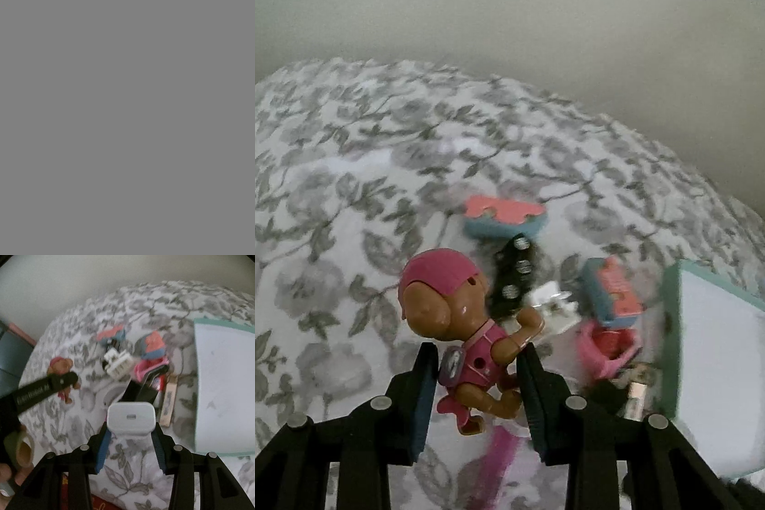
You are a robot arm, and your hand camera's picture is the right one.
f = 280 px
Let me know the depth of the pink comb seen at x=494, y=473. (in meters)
Approx. 0.149 m
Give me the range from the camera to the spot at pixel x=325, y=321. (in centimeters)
Approx. 18.2 cm
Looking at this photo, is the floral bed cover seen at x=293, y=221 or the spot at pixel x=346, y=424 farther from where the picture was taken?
The floral bed cover seen at x=293, y=221
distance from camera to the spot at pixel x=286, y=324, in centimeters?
Approx. 17.0 cm
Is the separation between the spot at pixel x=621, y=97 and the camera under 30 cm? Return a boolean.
False
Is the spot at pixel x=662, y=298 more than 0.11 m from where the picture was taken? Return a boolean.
True
